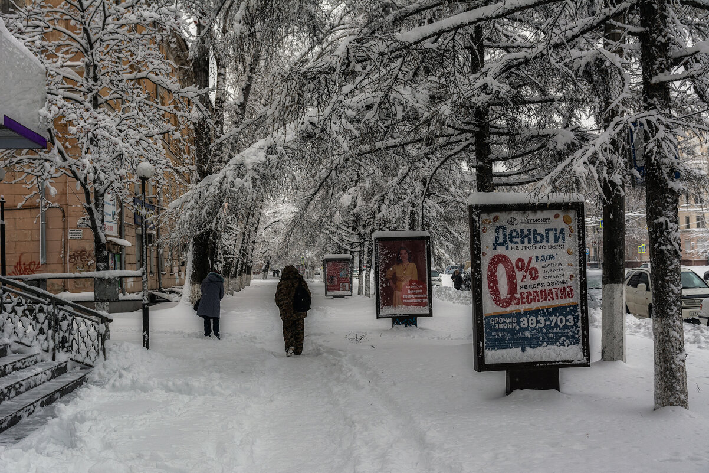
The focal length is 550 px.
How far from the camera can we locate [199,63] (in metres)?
18.9

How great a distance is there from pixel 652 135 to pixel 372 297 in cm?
2300

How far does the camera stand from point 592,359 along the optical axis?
8.87 m

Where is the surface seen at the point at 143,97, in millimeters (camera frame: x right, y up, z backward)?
(-5795, 3825, -14977)

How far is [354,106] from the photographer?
28.2 feet

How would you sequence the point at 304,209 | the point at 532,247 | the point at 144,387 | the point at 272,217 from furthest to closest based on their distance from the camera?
the point at 272,217 > the point at 304,209 > the point at 144,387 > the point at 532,247

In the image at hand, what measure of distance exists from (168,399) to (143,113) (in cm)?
1019

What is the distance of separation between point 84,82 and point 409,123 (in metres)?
9.19

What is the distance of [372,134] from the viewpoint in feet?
23.7

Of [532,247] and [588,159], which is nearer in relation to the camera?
[588,159]

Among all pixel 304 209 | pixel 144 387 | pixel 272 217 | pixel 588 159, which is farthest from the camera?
pixel 272 217

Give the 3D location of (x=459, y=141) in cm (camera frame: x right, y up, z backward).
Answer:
(190, 171, -983)

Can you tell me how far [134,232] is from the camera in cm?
2934

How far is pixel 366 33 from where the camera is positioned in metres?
7.71

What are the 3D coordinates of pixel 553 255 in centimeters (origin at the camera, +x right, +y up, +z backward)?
(233, -23, -638)

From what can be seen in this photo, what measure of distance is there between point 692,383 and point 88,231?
21942mm

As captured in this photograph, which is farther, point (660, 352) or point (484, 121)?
point (484, 121)

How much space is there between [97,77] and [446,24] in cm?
1176

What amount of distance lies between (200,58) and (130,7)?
400 cm

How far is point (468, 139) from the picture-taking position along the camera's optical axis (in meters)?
9.73

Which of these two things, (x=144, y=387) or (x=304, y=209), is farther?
(x=304, y=209)

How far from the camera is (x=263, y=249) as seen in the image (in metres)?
60.8

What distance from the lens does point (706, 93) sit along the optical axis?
6523 millimetres
